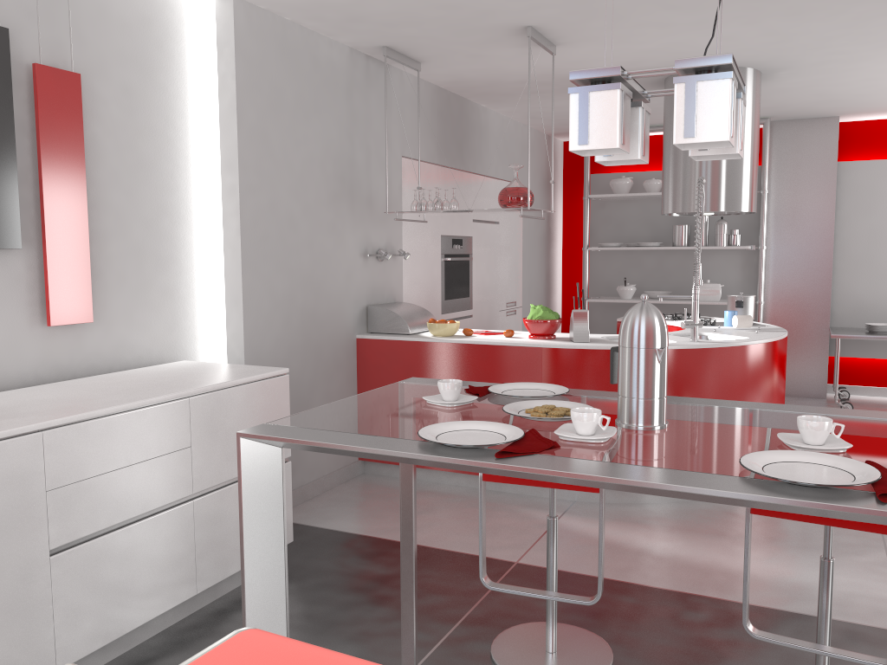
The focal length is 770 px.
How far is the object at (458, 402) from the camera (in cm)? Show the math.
Edges: (423, 399), (478, 398)
True size ≈ 13.7 cm
Apparent size = √((478 − 423)² + (399 − 398)²) = 55 px
Depth = focal length × true size / apparent size = 770 × 13.7 / 55 = 191.8 cm
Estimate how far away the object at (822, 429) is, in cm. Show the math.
Edges: (797, 424), (844, 428)
True size ≈ 9.1 cm
Apparent size = √((844 − 797)² + (428 − 424)²) = 47 px
Depth = focal length × true size / apparent size = 770 × 9.1 / 47 = 149.1 cm
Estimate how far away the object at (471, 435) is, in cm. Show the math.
Edges: (418, 434), (524, 434)
True size ≈ 21.3 cm
Apparent size = 524 − 418 = 106 px
Depth = focal length × true size / apparent size = 770 × 21.3 / 106 = 154.7 cm
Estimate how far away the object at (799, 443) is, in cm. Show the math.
Edges: (780, 440), (853, 445)
True size ≈ 14.0 cm
Apparent size = √((853 − 780)² + (445 − 440)²) = 73 px
Depth = focal length × true size / apparent size = 770 × 14.0 / 73 = 147.7 cm
